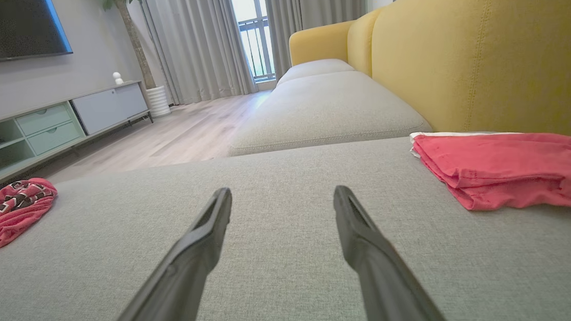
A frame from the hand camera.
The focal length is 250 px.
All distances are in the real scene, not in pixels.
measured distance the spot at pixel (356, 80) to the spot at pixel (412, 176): 96 centimetres.
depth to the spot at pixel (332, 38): 260 centimetres.
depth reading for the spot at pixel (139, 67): 334 centimetres.
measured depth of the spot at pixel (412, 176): 33 centimetres.
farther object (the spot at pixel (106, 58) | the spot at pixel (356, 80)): The spot at pixel (106, 58).
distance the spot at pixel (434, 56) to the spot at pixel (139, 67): 366 centimetres.
